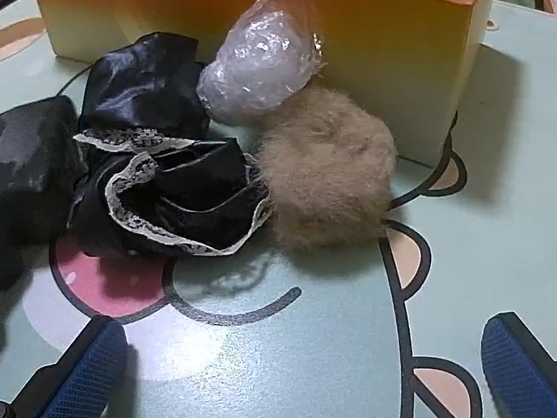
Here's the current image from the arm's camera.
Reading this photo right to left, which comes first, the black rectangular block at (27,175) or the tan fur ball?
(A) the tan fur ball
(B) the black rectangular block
(A)
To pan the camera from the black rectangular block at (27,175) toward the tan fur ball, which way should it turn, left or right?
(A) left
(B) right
(B)
